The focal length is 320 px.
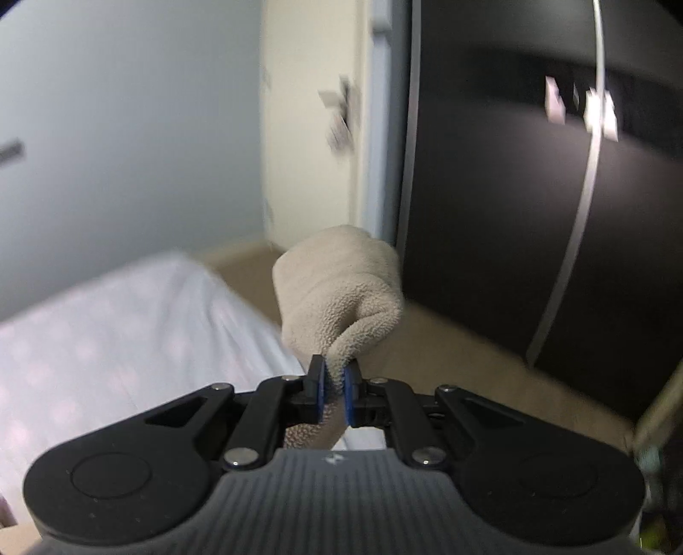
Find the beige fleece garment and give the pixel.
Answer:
[337,290]

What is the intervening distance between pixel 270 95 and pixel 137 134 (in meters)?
0.78

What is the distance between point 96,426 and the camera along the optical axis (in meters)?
0.39

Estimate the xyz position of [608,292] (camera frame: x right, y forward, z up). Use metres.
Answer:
(0.950, 0.821, -0.018)

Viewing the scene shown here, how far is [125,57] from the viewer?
38.26 inches

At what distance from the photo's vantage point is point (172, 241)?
161.2 cm

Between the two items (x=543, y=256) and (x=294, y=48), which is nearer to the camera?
(x=543, y=256)

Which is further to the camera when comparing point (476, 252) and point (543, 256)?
point (476, 252)

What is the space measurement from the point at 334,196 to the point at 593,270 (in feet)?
3.92

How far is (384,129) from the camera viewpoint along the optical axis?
1.18 metres

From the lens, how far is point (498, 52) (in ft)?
2.50

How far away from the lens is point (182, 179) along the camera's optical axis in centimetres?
151.5

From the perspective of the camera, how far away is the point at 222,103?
4.864 feet

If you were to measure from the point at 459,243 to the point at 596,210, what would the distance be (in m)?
0.58

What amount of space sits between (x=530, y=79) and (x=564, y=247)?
23.55 inches

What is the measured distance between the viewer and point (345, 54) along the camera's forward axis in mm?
1122

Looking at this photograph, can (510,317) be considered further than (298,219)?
No

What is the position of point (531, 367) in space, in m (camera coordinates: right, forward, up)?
(0.834, 1.164, -0.348)
